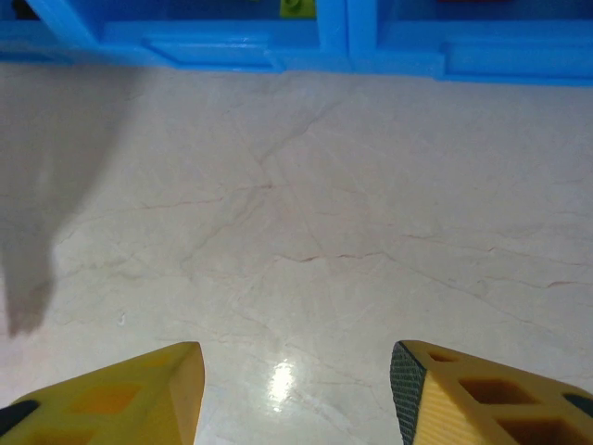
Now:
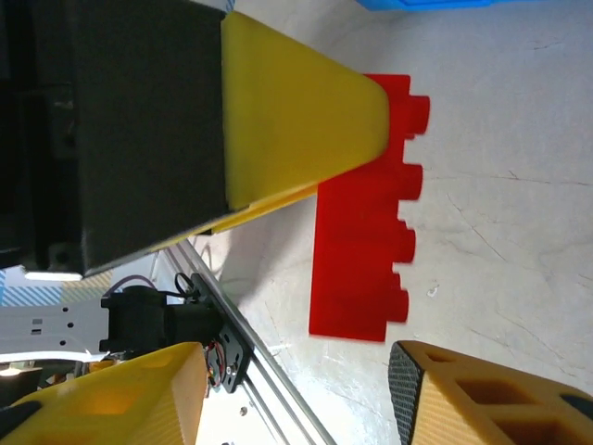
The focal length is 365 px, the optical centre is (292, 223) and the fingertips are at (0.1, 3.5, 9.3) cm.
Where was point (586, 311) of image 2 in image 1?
[218, 293]
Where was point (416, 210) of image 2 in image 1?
[83, 252]
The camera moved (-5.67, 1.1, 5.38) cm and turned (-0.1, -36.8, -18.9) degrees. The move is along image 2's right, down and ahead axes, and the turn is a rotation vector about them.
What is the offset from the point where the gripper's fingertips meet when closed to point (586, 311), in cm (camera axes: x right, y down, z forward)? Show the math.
Match in image 1: (218, 293)
Lens distortion: small
Corrected for the turn = (218, 293) rotated by (0.1, 36.8, 18.9) degrees = (439, 308)
Parallax in x = 439 − 586 = -147 px
Pixels from centre = 439 − 292 = 147 px
Depth = (focal length × move right − pixels from centre × move ahead) / parallax = (365 × (-5.67) − 147 × 5.38) / (-147) = (-2069.55 − 790.86) / (-147) = -2860.41 / (-147) = 19.5 cm
Right of the camera ≈ 15.9 cm
Down from the camera ≈ 4.7 cm
Offset = (right, down, depth) − fingertips = (15.9, 4.7, 19.5) − (0.1, 3.5, 9.3) = (15.8, 1.2, 10.2) cm
Is that point where the fingertips would close? no
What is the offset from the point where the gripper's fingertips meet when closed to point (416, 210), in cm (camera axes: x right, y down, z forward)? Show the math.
Match in image 1: (83, 252)
Lens distortion: small
Corrected for the turn = (83, 252) rotated by (0.1, 36.8, 18.9) degrees = (335, 224)
Parallax in x = 335 − 416 = -81 px
Pixels from centre = 335 − 292 = 43 px
Depth = (focal length × move right − pixels from centre × move ahead) / parallax = (365 × (-5.67) − 43 × 5.38) / (-81) = (-2069.55 − 231.34) / (-81) = -2300.89 / (-81) = 28.4 cm
Right of the camera = (x − centre x) × depth / focal length = (416 − 292) × 28.4 / 365 = 9.6 cm
Down from the camera = (y − centre y) × depth / focal length = (210 − 223) × 28.4 / 365 = -1.0 cm
Offset = (right, down, depth) − fingertips = (9.6, -1.0, 28.4) − (0.1, 3.5, 9.3) = (9.5, -4.5, 19.1) cm
Is that point where the fingertips would close? no
